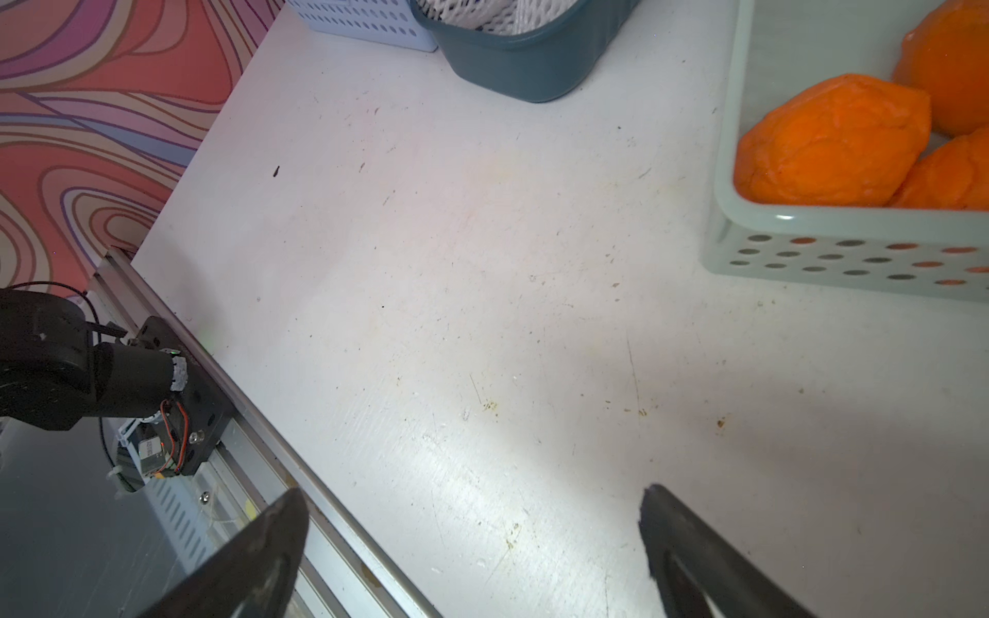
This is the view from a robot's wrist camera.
### What is the fingertip distance to the orange at 836,147? Give it in m.
0.200

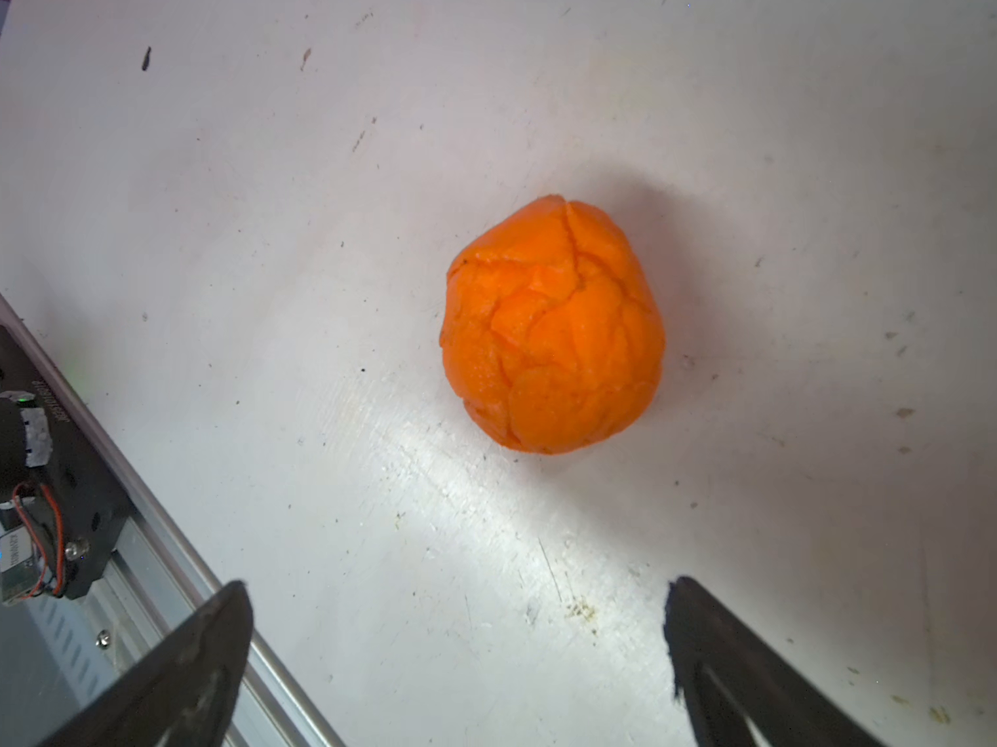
### What is the fingertip distance to the round orange? Give it in m.
0.061

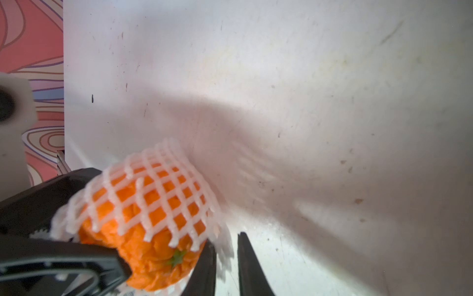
### What is the fingertip distance to the orange? Give it in m.
0.038

